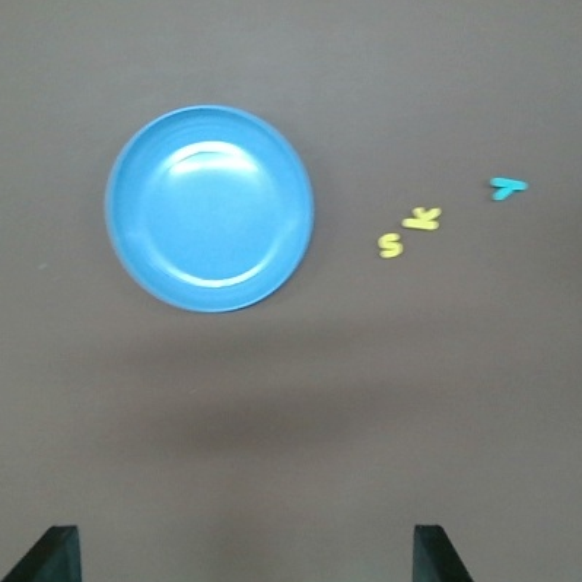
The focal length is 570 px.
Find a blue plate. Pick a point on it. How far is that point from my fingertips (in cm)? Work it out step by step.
Where the fingertips would meet: at (249, 538), depth ~ 16.4 cm
Blue plate: at (209, 209), depth ~ 56.6 cm
Forward = object depth - fingertip depth = 56.6 - 16.4 = 40.2 cm
Right of the fingertips ~ -6.5 cm
Down from the fingertips ~ -17.7 cm
Distance = sqrt(forward**2 + right**2 + down**2) = sqrt(40.2**2 + (-6.5)**2 + (-17.7)**2) = 44.4 cm
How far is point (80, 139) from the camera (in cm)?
55.1
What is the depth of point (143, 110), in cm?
54.8
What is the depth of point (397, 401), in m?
0.63
